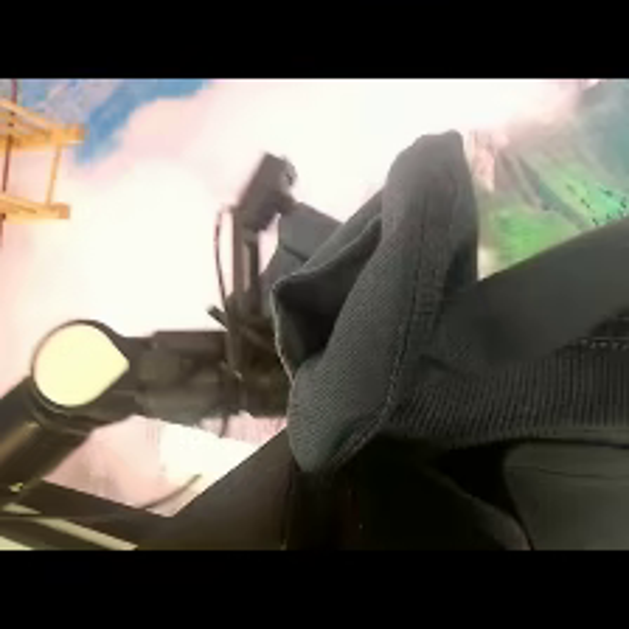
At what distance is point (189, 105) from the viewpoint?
2.341ft

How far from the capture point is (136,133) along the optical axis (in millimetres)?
755

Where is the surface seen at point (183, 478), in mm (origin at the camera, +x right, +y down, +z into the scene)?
(-91, 133, 657)

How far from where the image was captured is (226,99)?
0.69m

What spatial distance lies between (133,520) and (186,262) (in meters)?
0.28

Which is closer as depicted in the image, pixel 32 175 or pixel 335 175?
pixel 335 175

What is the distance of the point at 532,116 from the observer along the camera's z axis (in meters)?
0.51

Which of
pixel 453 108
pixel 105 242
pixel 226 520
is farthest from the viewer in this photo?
pixel 105 242

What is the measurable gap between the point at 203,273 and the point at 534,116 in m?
0.34

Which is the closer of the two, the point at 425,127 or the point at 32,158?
the point at 425,127

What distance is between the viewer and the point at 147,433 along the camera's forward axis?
69.1cm

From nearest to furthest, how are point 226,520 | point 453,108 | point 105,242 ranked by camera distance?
point 226,520
point 453,108
point 105,242

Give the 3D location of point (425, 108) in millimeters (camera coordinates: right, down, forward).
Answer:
(132, -209, 559)

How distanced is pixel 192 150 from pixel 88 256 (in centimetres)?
18.6

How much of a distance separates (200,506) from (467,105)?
51.6 centimetres

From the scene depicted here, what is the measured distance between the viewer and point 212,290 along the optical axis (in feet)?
2.18

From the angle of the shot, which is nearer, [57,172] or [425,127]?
[425,127]

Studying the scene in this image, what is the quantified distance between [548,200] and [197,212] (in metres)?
0.35

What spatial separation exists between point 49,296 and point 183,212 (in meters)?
0.23

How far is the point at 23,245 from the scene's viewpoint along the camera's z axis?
0.85 m

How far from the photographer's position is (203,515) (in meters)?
0.11

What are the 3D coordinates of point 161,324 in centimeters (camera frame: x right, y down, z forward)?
(-12.1, -2.7, 69.7)

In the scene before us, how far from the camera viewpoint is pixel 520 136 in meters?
0.51
